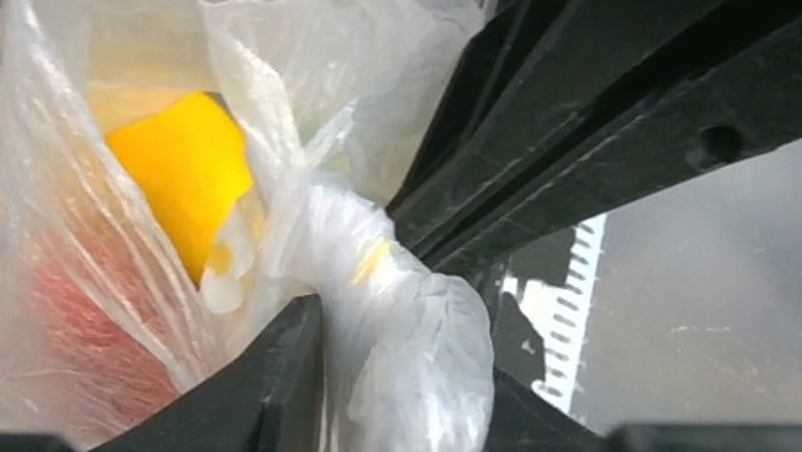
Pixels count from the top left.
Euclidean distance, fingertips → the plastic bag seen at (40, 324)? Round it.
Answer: Approx. 8 centimeters.
